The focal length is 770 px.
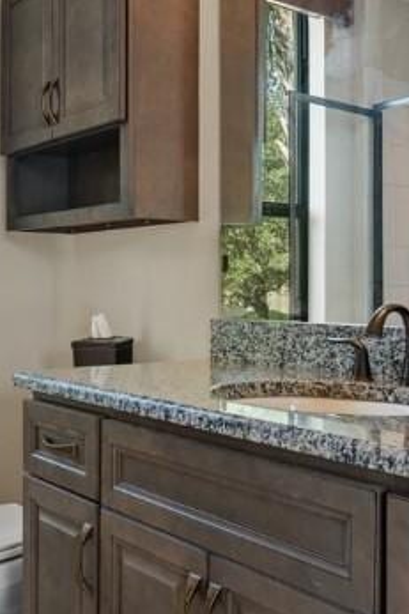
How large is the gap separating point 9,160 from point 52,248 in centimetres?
35

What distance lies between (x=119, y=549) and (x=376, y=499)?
602mm

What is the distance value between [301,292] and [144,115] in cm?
65

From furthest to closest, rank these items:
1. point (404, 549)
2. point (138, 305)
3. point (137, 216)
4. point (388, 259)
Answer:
point (138, 305)
point (137, 216)
point (388, 259)
point (404, 549)

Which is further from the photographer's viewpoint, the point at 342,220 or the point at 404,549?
the point at 342,220

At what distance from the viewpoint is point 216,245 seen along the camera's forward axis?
82.9 inches

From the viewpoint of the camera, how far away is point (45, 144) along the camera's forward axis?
2.37 metres

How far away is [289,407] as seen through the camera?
144 cm

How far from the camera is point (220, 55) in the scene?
2071mm

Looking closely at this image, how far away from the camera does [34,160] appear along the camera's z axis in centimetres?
269

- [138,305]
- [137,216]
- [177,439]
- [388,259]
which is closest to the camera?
[177,439]

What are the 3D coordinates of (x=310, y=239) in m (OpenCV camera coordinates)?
(0.25, -0.16, 1.81)

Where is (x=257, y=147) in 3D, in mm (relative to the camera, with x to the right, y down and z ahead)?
(137, -409, 1963)

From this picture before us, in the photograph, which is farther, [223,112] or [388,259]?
[223,112]

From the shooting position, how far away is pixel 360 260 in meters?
1.67

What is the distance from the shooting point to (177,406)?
1177 millimetres

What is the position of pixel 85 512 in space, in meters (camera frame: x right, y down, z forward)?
(-0.22, 0.38, 1.43)

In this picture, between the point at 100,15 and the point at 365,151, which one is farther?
the point at 100,15

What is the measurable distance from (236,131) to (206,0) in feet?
1.29

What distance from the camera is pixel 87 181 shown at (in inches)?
103

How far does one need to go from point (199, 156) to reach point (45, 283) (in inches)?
37.4

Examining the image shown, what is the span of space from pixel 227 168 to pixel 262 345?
1.67 feet

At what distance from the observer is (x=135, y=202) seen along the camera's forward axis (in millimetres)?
2006
